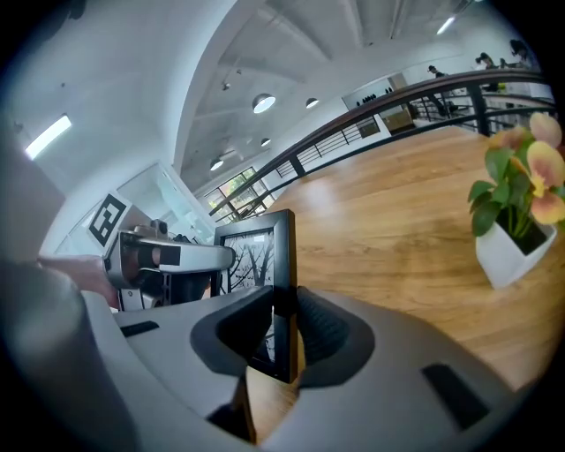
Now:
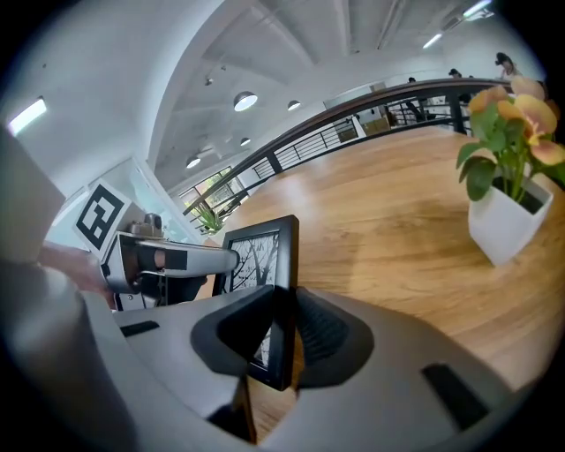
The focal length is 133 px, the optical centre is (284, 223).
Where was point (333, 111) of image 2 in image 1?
[352, 114]
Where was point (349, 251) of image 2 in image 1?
[368, 265]
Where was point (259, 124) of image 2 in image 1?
[278, 124]
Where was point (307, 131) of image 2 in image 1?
[328, 133]
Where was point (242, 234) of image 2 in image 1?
moved
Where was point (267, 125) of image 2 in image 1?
[286, 125]
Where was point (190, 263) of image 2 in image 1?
moved
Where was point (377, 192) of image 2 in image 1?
[398, 207]
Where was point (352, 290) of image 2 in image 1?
[369, 299]
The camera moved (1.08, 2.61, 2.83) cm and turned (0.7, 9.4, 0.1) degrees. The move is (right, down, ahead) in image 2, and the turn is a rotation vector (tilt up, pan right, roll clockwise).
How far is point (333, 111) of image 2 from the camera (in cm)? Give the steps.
In image 1: (352, 114)
Lens distortion: too large to triangulate
Estimated depth: about 57.7 cm
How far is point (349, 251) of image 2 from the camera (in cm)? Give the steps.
In image 1: (368, 265)
Lens distortion: too large to triangulate
Estimated depth: about 15.1 cm
